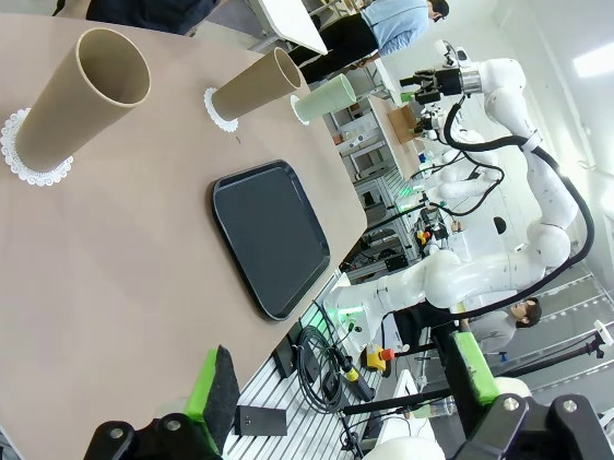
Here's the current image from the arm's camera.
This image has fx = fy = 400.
Operator: Please determine how far apart pixel (382, 202) and pixel (77, 122) are. Measure in millimetres.
Robot: 2540 mm
Operator: For this image, determine the depth of pixel (382, 202). Measure in millimetres.
Robot: 2731 mm
Operator: Length of the straight line joining pixel (184, 274) and pixel (225, 99), in millimetres?
Robot: 355 mm
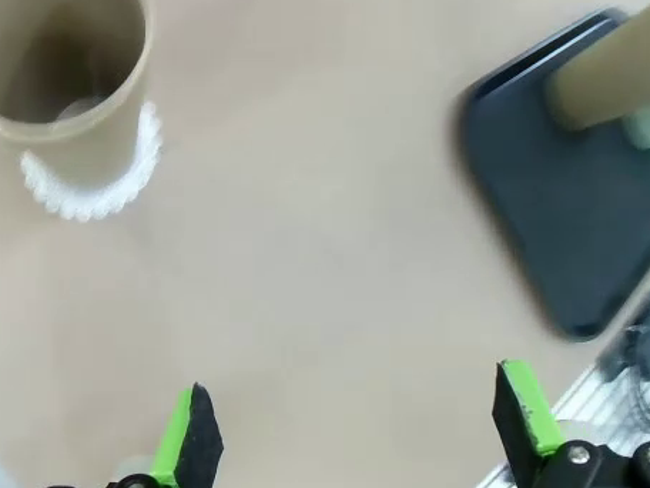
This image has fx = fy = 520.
Operator: Please determine how far apart pixel (62, 177) and pixel (620, 410) are. Measure in millimetres.
Robot: 766 mm
Operator: For this image, determine the depth of pixel (287, 363). Measure in millimetres.
Robot: 360 mm
Operator: Length of the straight line joining pixel (62, 395) and pixel (26, 264), in millimetres?
Robot: 92 mm
